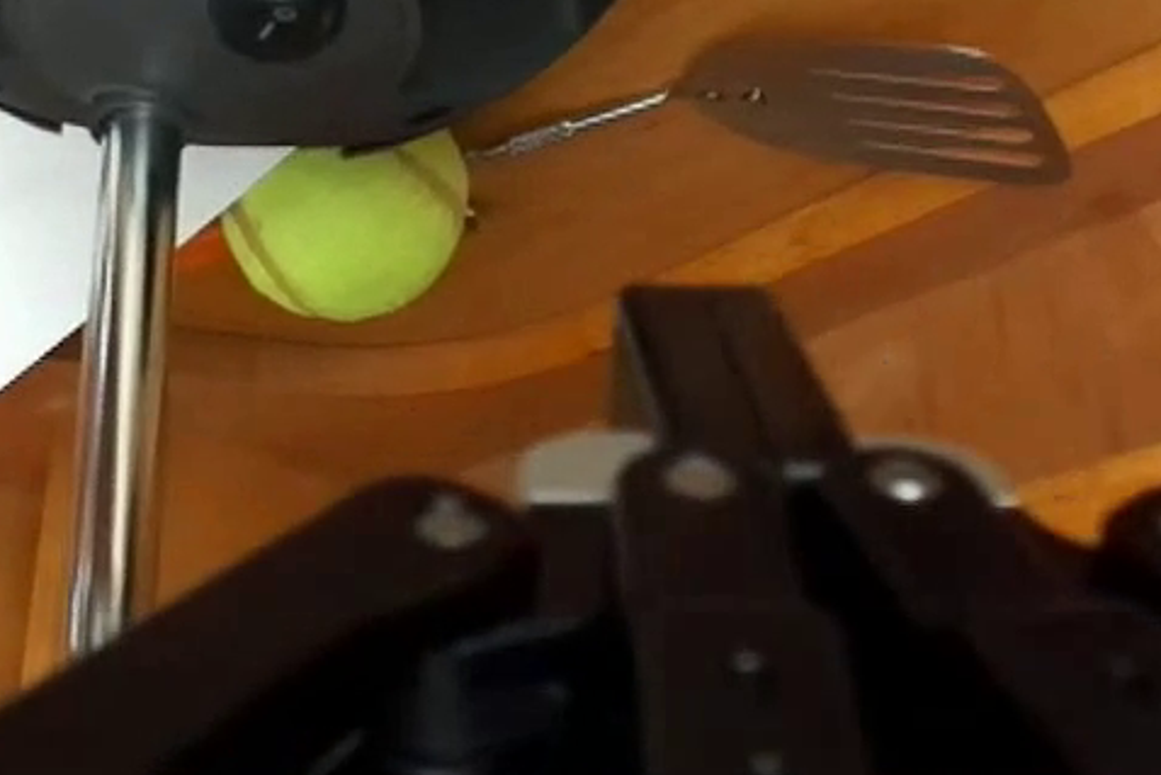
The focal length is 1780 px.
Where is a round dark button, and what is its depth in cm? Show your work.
Pixel: (273, 6)
Edges: (210, 8), (343, 8)
Span in pixels = 343 - 210 = 133 px
Real span ~ 2.2 cm
Distance = focal length * real span / span in pixels = 1780 * 2.2 / 133 = 29.4 cm
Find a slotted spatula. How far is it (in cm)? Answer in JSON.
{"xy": [899, 110], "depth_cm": 44.1}
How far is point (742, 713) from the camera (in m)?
0.094
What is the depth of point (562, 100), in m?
0.475
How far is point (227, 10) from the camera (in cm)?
28.7
